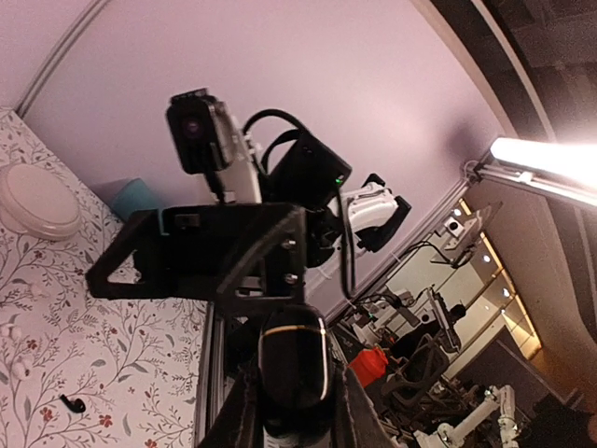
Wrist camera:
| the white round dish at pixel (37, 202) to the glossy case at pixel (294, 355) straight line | 54.1 cm |
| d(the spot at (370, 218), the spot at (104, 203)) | 62.2 cm |
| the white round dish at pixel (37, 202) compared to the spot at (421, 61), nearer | The white round dish at pixel (37, 202) |
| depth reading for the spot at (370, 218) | 46.6 cm |
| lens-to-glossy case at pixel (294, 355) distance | 7.9 cm |
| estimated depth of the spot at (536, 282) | 349.3 cm |
